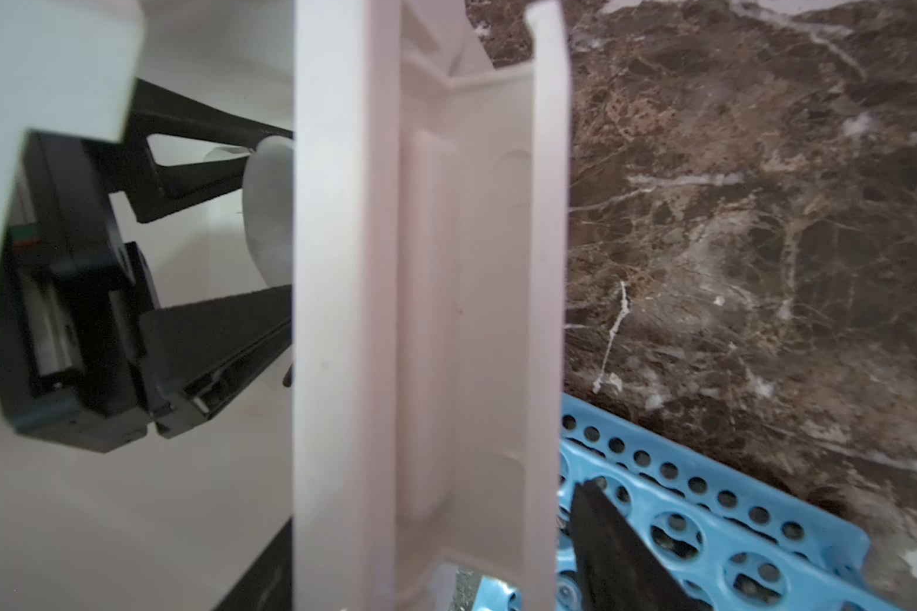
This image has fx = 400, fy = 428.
[request] After a 3cm push forward along its pointing axis, is the end effector still shy of the blue perforated rack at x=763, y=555?
[reply] no
[request] Estimate the left/right move needed to align the gripper with the blue perforated rack.
[reply] Measured left/right from the fingertips, the blue perforated rack sits 10.3cm to the right.
